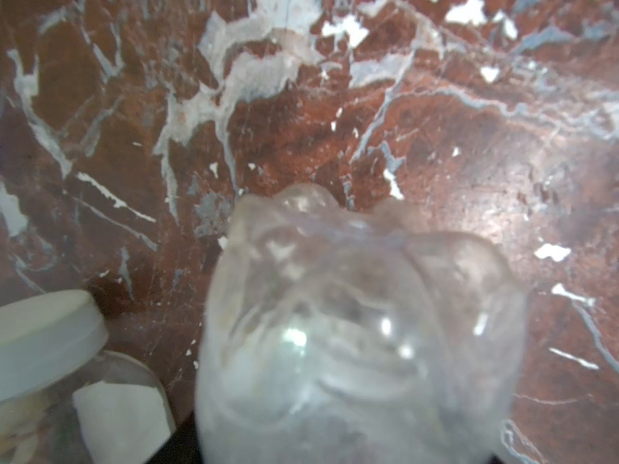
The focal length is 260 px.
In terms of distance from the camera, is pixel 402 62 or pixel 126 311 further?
pixel 126 311

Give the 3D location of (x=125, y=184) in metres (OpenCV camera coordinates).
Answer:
(-0.069, -0.017, 0.102)

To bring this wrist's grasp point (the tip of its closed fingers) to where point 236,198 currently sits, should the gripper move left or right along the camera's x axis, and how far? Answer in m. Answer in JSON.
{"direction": "left", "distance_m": 0.030}

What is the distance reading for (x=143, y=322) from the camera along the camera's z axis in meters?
0.118

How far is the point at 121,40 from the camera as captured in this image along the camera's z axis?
88 mm

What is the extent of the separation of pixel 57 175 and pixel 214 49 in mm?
81

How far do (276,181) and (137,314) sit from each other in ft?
0.279

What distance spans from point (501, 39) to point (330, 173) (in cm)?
5.5

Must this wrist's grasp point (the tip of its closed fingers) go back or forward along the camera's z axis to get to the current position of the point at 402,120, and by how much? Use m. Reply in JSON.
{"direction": "back", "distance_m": 0.019}

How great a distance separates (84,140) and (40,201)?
1.40 inches

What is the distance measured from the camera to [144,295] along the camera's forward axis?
0.114m

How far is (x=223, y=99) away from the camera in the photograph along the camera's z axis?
85mm

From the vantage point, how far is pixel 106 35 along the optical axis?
89 mm

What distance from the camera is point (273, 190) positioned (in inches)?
3.51

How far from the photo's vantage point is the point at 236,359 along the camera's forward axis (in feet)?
0.358

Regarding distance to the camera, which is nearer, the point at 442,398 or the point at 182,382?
the point at 442,398

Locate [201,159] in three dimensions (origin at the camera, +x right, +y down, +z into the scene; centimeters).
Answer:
(-3.7, -2.3, 9.2)

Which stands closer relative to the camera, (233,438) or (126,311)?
(233,438)

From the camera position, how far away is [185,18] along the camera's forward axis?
8.2 centimetres

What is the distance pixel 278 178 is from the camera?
8.8 cm

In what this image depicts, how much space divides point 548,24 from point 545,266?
0.201 ft

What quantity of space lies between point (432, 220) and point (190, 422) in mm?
86

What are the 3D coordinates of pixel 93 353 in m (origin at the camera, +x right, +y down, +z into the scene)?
(-0.078, 0.041, 0.099)

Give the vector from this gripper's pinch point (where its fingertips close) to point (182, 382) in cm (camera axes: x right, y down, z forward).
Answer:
(-6.1, 1.3, 2.7)

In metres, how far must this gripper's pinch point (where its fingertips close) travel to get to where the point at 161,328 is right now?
0.072
